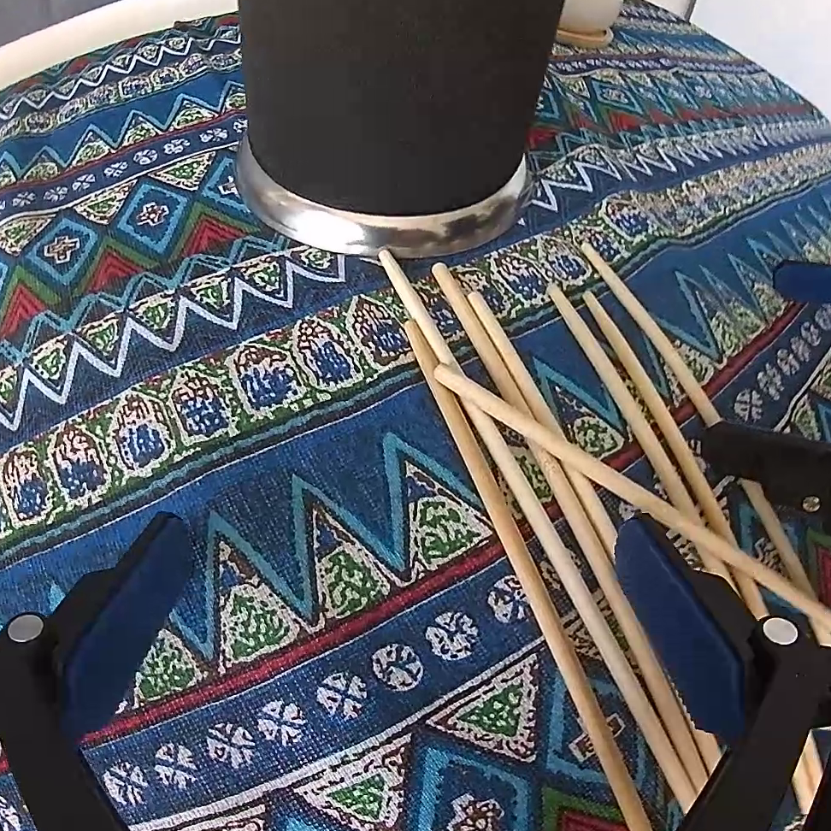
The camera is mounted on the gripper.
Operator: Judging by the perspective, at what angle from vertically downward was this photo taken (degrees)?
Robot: 28
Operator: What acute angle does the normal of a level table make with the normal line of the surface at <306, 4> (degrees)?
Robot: 89
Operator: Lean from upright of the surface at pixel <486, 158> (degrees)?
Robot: 2
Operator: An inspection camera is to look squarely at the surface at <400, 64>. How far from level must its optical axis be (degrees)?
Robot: 2
